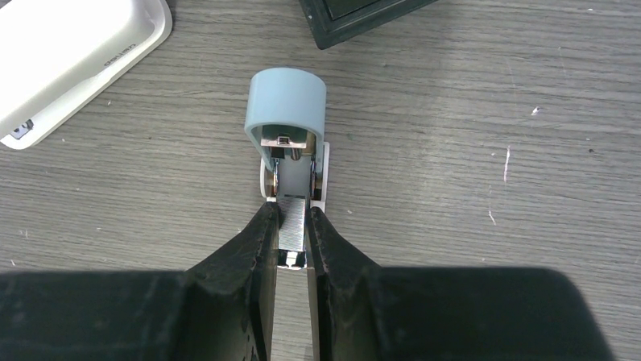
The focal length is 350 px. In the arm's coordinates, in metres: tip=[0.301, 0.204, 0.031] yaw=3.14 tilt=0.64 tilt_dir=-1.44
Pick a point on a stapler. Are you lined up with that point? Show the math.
Stapler: pixel (52, 48)
Where the gripper would land, going straight down: (292, 212)
Gap right in the picture ≈ -0.079 m
Gap up in the picture ≈ 0.067 m
Picture right, in the arm's axes = (cos(yaw), sin(yaw)) = (cos(3.14), sin(3.14)) = (-1.000, 0.002)
Picture up, in the arm's axes = (-sin(yaw), cos(yaw)) = (-0.002, -1.000)
Move = gap right × picture right + gap up × picture up = -0.079 × (-1.000, 0.002) + 0.067 × (-0.002, -1.000) = (0.079, -0.067) m
Goal = tip + move = (0.301, 0.204) + (0.079, -0.067) = (0.380, 0.137) m
Length of the move = √(0.079² + (-0.067)²) = 0.104 m
Lined up (within 0.02 m)? 0.104 ≥ 0.02, so no
